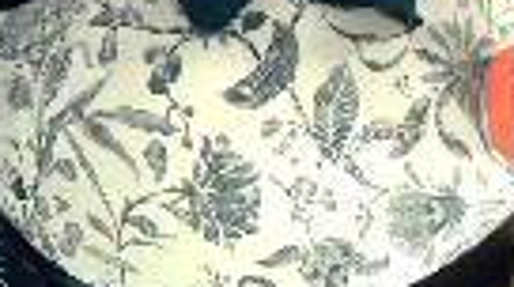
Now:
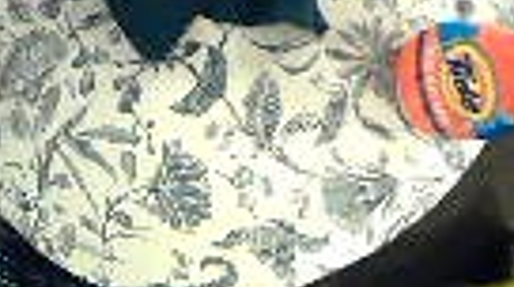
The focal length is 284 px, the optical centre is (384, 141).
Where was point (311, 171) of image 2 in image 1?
[381, 187]
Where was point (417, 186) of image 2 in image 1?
[483, 210]
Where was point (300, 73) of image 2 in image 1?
[383, 71]
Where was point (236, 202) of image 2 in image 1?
[290, 215]
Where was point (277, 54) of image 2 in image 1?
[360, 45]
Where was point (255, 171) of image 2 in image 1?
[317, 182]
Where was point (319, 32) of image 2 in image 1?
[411, 26]
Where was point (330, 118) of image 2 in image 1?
[410, 128]
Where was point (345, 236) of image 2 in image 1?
[403, 258]
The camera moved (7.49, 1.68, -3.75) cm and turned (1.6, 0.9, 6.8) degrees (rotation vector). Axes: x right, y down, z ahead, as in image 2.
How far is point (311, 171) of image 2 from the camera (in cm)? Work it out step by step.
Same point in image 1: (381, 187)
Lens distortion: small
Corrected for the turn = (381, 187) rotated by (-1.6, -0.9, -6.8) degrees = (382, 195)
Shift in x = 382 - 311 = 71 px
Pixels from centre = 382 - 384 = -2 px
Depth = (focal length * move right - pixels from centre * move ahead) / shift = (284 * 7.49 - (-2) * (-3.75)) / 71 = (2127.16 - 7.5) / 71 = 2119.66 / 71 = 29.9 cm
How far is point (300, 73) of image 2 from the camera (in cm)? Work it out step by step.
Same point in image 1: (383, 71)
Lens distortion: small
Corrected for the turn = (383, 71) rotated by (-1.6, -0.9, -6.8) degrees = (371, 80)
Shift in x = 371 - 300 = 71 px
Pixels from centre = 371 - 384 = -13 px
Depth = (focal length * move right - pixels from centre * move ahead) / shift = (284 * 7.49 - (-13) * (-3.75)) / 71 = (2127.16 - 48.75) / 71 = 2078.41 / 71 = 29.3 cm
